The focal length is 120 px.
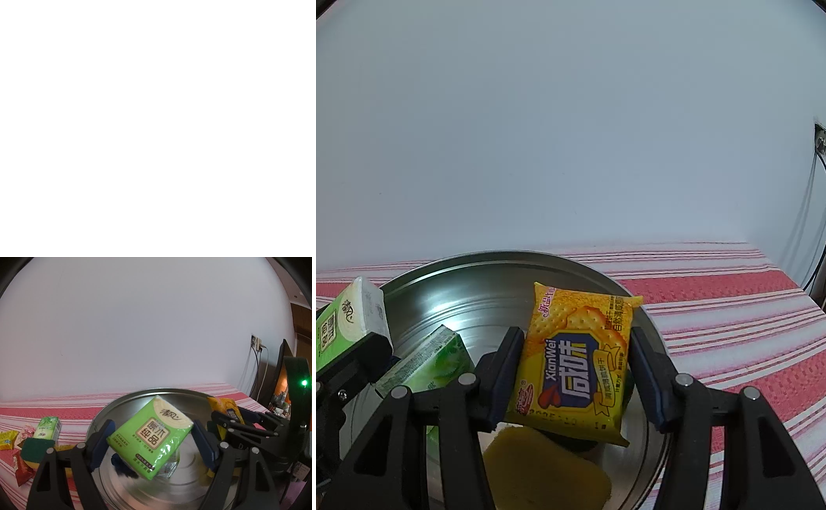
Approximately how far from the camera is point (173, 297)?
29.0 centimetres

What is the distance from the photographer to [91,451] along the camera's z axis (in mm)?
66

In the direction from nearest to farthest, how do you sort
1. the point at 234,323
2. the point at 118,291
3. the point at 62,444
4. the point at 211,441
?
the point at 211,441, the point at 62,444, the point at 118,291, the point at 234,323

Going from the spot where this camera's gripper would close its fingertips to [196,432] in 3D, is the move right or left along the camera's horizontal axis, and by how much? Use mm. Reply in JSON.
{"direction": "right", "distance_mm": 39}

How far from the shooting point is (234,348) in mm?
443

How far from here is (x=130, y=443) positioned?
0.281ft

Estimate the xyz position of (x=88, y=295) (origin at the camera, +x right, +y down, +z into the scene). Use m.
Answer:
(-0.182, -0.257, 0.219)

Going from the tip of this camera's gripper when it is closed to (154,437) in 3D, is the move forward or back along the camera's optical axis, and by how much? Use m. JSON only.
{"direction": "back", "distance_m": 0.040}

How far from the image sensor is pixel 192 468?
15.7cm

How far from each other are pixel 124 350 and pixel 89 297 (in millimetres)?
204

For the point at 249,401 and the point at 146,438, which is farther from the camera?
the point at 249,401

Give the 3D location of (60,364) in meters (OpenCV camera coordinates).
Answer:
(-0.296, -0.074, 0.291)

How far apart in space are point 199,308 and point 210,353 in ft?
0.595

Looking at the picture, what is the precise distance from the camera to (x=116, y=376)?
0.368m

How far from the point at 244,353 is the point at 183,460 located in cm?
60.0

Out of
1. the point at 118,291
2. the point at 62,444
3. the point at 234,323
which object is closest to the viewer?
the point at 62,444

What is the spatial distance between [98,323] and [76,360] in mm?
131

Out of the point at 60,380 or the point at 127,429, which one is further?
the point at 60,380

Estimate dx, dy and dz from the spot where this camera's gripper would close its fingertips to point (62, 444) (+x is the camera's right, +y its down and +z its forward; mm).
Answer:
(-183, 80, 37)

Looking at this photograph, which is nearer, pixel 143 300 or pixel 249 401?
pixel 143 300

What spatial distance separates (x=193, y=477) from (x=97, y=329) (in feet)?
1.310

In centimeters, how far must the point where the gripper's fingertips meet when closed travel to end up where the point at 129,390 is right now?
28.7

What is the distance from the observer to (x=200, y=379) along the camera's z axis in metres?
0.471

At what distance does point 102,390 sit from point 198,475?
0.364 meters

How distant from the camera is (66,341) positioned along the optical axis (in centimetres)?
26.1

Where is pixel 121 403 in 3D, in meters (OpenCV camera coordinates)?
(-0.068, 0.034, 0.245)

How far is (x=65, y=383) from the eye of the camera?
0.329 metres
